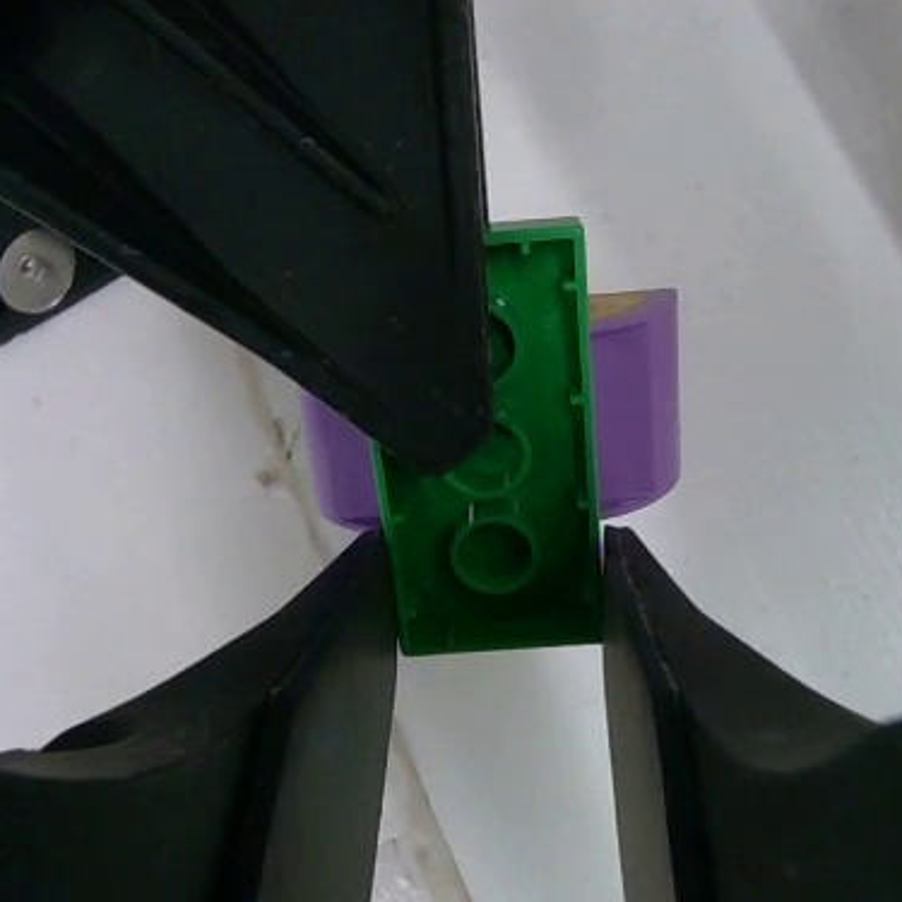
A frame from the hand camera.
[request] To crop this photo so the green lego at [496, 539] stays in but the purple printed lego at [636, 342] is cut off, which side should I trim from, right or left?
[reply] Right
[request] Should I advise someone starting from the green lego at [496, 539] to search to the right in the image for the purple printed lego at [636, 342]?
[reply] Yes
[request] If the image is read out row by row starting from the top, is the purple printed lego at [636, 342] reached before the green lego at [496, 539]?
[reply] Yes
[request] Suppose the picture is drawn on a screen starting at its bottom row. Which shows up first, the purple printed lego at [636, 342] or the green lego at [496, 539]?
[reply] The green lego
